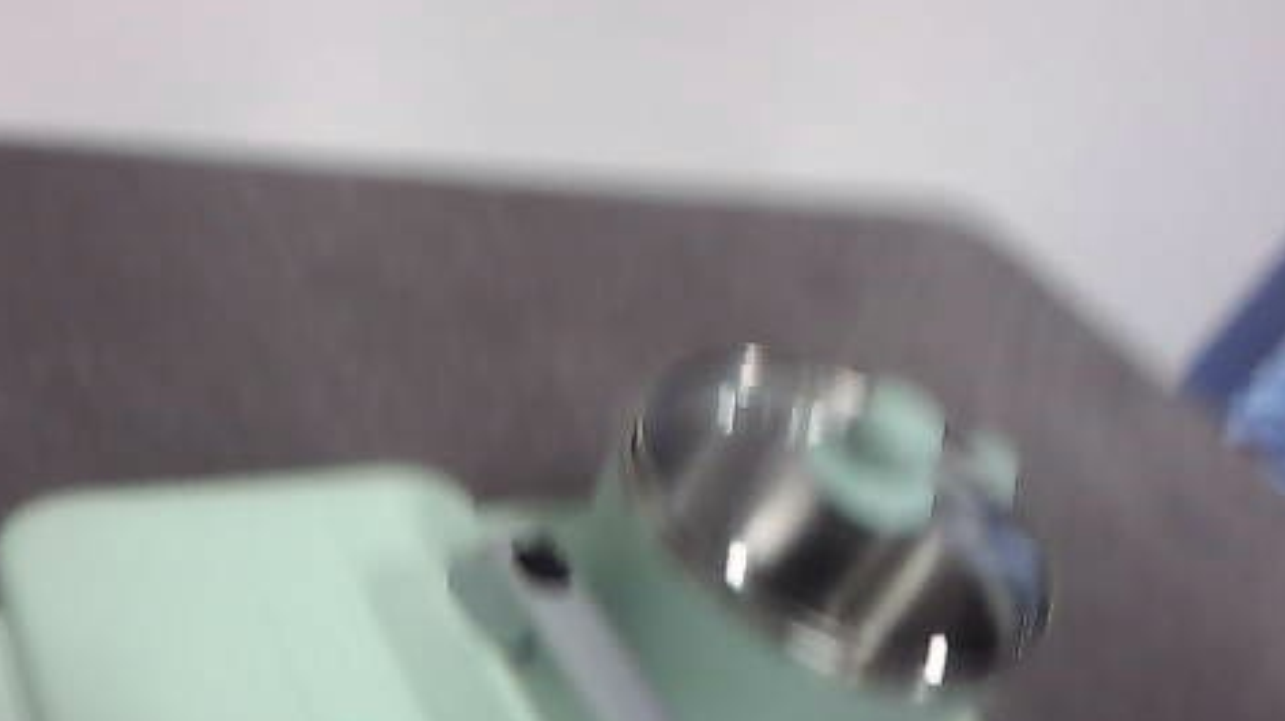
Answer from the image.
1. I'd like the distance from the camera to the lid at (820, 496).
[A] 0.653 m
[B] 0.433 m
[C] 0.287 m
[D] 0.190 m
[B] 0.433 m
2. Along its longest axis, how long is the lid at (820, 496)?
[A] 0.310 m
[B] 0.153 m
[B] 0.153 m
